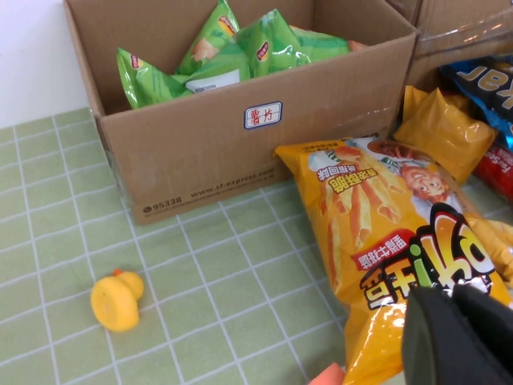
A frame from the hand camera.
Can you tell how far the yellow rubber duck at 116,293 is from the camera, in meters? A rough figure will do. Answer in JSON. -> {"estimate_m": 0.42}
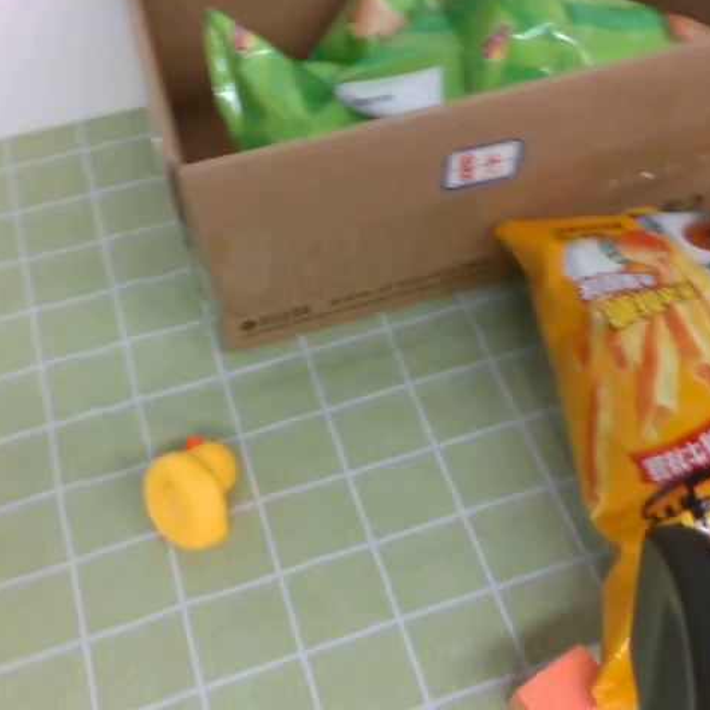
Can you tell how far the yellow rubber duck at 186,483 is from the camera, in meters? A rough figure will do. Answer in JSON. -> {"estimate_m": 0.43}
